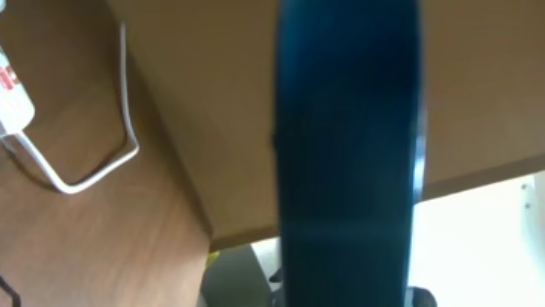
**Question:** How far does pixel (239, 18) lie from the point of view of this shot?
**Answer:** 0.8m

**Question:** How far away does pixel (2, 117) sit from the point where this was shot?
**Answer:** 0.5m

**Question:** how far is it pixel (539, 223) to pixel (239, 18)
**Answer:** 2.6m

**Question:** Report the depth value at pixel (539, 223).
**Answer:** 2.7m

**Question:** How far is pixel (492, 213) from where the picture was taken?
**Answer:** 2.7m

**Question:** Pixel (515, 244) — depth?
**Answer:** 2.8m

